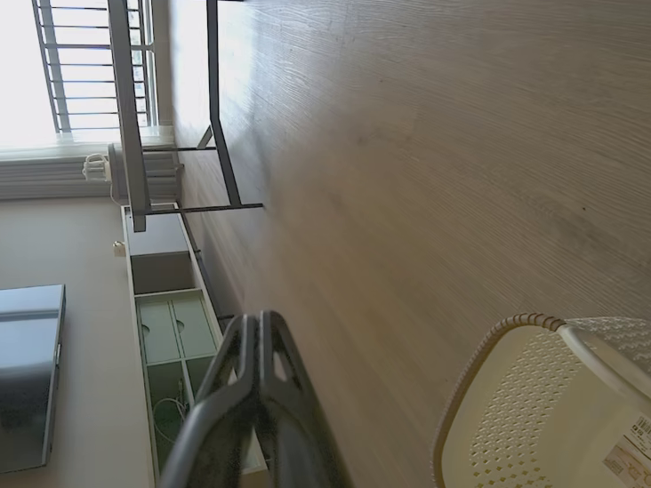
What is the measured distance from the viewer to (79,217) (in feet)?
9.770

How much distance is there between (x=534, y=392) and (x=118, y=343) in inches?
80.72

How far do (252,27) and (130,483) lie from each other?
1.715 meters

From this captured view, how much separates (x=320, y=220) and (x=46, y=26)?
9.686 feet

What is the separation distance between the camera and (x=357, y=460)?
1.089 metres

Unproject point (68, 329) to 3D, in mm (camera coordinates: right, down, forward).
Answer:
(-1305, 437, 2075)

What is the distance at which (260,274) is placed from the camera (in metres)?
1.725

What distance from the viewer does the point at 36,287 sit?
2.172 m

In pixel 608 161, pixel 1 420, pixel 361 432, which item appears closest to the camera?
pixel 608 161

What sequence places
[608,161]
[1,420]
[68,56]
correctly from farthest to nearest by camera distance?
[68,56] > [1,420] > [608,161]

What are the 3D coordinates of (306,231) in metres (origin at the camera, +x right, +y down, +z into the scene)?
(-0.055, -0.035, 1.263)

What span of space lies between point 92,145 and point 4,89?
0.714 meters

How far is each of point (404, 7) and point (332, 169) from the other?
15.44 inches

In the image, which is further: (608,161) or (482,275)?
(482,275)

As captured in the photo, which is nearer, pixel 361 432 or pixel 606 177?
pixel 606 177

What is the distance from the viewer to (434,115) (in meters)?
0.737

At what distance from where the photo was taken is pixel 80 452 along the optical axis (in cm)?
156.9

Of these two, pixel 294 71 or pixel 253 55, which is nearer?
pixel 294 71

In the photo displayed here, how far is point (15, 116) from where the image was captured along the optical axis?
9.891 ft

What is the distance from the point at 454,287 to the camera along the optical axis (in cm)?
72.6

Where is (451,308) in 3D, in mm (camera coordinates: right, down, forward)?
(196, 102, 738)

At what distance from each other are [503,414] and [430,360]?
0.325 m

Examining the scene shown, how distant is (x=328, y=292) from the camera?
1.160m
